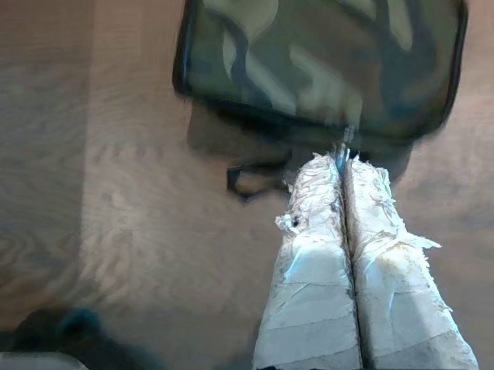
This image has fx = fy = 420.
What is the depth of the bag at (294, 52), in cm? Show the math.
True size ≈ 31.0 cm
Edge pixels: (178, 39), (459, 72)
Size in pixels = √((459 - 178)² + (72 - 39)²) = 283 px
Distance from the camera = focal length × true size / size in pixels = 420 × 31.0 / 283 = 46.0 cm
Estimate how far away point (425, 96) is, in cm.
45.9
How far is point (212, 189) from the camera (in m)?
0.622
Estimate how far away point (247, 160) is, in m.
0.623
